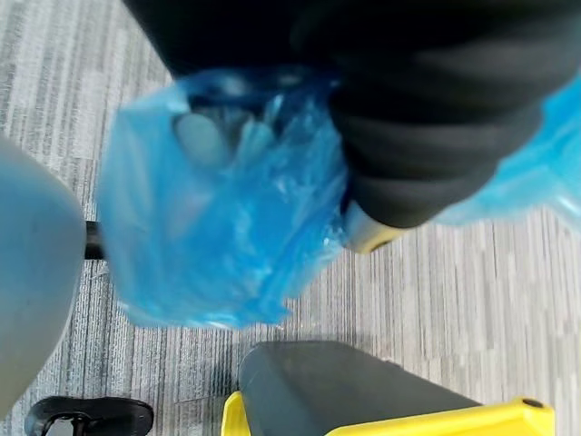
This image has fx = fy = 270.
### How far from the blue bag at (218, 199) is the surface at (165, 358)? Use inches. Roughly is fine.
Estimated: 22 inches.

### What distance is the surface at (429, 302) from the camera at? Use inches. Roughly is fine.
31 inches from the camera.

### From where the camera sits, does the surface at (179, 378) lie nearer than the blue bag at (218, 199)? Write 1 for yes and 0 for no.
0

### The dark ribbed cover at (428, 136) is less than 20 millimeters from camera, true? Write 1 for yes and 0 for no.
0

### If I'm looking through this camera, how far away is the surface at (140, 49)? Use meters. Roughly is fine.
Approximately 0.56 meters.

